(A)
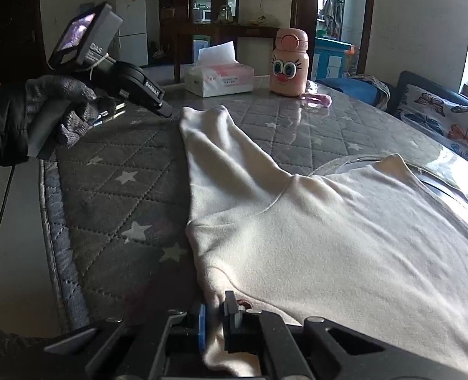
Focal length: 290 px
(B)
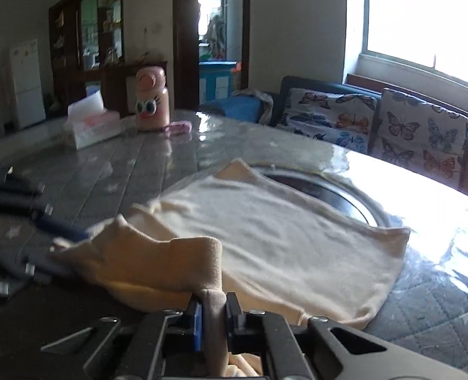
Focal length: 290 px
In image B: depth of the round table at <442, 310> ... 21.1 centimetres
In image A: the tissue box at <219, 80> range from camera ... 53.7 centimetres
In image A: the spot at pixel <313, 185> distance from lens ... 27.4 centimetres
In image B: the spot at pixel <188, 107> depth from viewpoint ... 292.0 centimetres
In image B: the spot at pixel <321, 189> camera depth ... 42.6 centimetres
